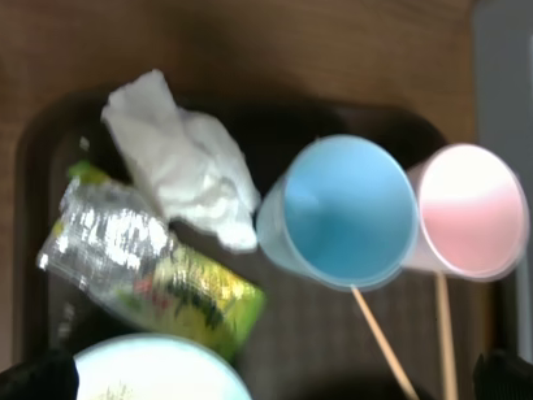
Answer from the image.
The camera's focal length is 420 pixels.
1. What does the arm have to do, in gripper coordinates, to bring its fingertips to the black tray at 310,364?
0.020 m right; 0.133 m down; 0.137 m forward
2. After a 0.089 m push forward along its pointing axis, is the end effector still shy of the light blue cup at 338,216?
Yes
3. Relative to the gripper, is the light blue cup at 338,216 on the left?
No
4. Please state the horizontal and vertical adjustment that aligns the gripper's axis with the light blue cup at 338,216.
0.038 m right; 0.044 m down
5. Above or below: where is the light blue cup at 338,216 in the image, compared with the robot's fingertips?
Above
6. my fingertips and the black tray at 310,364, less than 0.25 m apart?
Yes
